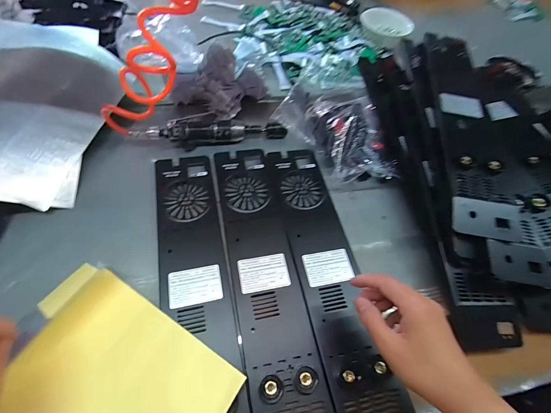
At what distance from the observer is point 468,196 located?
43.1cm

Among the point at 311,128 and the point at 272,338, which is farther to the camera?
the point at 311,128

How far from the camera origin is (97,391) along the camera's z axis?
318 millimetres

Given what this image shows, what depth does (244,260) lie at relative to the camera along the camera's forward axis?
42.3 cm

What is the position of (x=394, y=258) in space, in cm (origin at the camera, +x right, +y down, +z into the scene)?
(19.7, 8.6, 47.2)

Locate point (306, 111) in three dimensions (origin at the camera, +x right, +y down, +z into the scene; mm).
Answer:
(67, -207, 618)

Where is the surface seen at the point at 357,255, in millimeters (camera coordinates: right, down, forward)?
(133, 79, 459)

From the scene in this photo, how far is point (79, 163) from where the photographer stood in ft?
1.53

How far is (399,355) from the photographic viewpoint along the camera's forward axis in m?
0.27

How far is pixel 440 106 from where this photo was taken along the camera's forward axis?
529mm

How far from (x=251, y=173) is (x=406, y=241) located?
293mm

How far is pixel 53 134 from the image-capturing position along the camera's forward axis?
0.45 m

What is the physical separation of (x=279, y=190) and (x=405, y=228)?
0.750ft

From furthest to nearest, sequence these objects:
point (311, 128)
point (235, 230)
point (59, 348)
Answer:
point (311, 128)
point (235, 230)
point (59, 348)

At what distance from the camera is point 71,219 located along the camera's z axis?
0.45 metres

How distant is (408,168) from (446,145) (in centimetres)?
6.7

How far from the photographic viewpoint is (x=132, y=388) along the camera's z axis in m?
0.32

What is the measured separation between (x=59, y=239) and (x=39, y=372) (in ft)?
0.64

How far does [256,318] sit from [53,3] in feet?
2.37

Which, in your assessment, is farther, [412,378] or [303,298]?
[303,298]

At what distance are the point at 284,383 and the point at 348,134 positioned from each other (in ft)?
1.31

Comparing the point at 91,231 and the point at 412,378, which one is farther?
the point at 91,231

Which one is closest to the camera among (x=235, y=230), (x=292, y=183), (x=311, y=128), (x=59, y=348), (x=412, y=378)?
(x=412, y=378)
